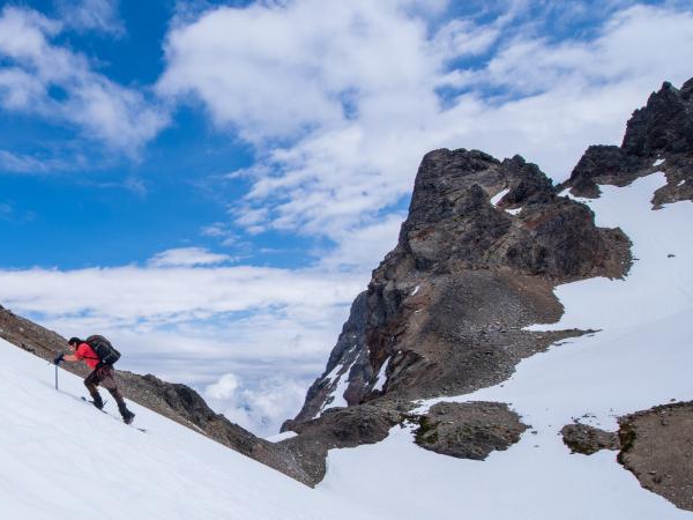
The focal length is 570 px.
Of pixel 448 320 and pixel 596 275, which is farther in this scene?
pixel 596 275

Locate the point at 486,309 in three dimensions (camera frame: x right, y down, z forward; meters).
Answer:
(14.87, 5.23, 61.76)

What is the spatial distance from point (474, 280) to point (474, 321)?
916 centimetres

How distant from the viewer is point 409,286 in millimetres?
72968

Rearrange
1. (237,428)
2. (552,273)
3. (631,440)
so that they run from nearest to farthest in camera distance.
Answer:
(631,440) → (237,428) → (552,273)

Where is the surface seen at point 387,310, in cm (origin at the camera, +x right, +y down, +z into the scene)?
(530, 655, 7472)

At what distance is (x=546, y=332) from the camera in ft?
191

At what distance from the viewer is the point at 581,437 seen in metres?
33.5

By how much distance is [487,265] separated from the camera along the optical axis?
7249cm

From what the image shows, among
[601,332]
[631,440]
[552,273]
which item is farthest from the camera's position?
[552,273]

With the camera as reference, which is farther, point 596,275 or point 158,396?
point 596,275

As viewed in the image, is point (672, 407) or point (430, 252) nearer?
point (672, 407)

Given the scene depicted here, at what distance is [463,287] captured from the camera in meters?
65.5

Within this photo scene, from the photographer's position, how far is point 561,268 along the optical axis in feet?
250

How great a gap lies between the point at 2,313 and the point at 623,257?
74.2m

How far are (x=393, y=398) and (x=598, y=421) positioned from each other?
1785 centimetres

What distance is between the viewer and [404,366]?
5771cm

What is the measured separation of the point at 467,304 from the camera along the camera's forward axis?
62.3 meters

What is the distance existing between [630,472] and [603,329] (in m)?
30.6

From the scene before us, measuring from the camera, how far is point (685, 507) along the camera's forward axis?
26293mm

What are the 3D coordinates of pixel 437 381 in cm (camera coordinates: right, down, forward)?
(785, 1061, 5021)

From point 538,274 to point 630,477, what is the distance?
155 feet

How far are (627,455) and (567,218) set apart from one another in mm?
53902
